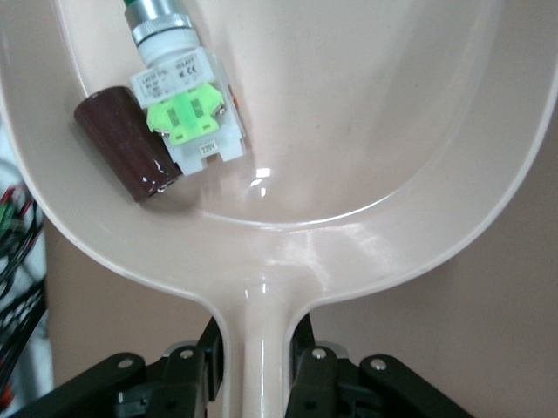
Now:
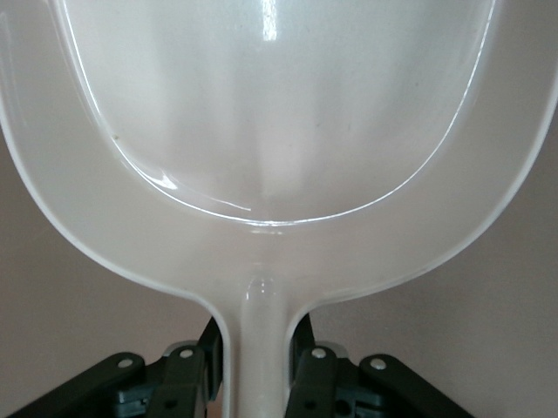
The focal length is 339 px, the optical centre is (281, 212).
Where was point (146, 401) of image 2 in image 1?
on the gripper
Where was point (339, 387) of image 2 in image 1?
on the gripper
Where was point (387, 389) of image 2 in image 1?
on the gripper
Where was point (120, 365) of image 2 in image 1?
on the gripper
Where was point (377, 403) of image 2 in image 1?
on the gripper
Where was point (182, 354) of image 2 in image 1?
on the gripper
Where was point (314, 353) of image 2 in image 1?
on the gripper
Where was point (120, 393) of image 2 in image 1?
on the gripper
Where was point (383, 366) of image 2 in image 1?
on the gripper
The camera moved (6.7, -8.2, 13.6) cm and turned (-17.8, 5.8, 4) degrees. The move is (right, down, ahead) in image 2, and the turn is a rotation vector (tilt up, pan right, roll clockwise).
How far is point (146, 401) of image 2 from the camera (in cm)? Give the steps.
In image 1: it moves with the camera, so can't triangulate
Estimated depth ≈ 10.6 cm
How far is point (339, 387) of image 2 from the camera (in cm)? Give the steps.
In image 1: it moves with the camera, so can't triangulate
Estimated depth ≈ 10.5 cm
